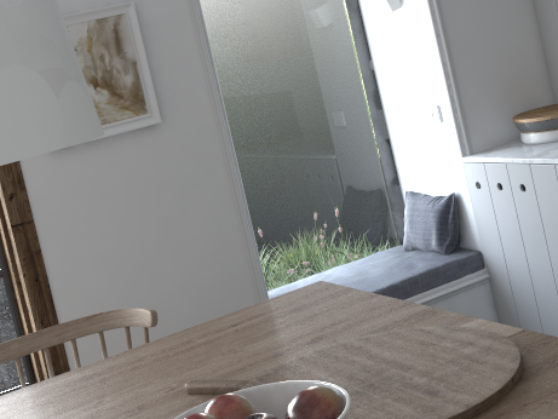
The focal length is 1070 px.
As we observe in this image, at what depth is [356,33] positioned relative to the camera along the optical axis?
5.09 metres

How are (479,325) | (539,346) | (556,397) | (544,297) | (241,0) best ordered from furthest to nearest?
(241,0) > (544,297) > (479,325) > (539,346) > (556,397)

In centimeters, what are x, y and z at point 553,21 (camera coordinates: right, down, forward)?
(124, -84, 473)

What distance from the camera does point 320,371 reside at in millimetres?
2286

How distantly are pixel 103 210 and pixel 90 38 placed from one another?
0.64 m

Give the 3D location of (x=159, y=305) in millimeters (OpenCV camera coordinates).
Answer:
(-448, 356, 4121)

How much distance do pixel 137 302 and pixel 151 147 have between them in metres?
0.58

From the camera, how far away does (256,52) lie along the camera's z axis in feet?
16.0

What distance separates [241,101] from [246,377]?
259 cm

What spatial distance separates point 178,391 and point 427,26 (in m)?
2.64

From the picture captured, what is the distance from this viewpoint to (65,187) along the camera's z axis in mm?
3944

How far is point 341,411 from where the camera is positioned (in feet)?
5.53

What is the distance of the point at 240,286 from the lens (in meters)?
4.26

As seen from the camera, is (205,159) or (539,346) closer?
(539,346)

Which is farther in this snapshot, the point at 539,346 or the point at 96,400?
the point at 96,400

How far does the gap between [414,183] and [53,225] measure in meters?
1.88

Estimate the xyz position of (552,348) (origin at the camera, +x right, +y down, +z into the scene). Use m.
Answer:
(0.54, 0.27, 2.14)

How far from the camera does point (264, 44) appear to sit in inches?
193

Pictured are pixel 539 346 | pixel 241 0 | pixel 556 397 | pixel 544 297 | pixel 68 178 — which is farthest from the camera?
pixel 241 0

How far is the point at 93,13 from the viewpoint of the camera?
3922 millimetres

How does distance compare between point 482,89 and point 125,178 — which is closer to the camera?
point 125,178

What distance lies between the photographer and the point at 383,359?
2.26m

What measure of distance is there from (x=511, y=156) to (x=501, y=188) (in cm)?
39
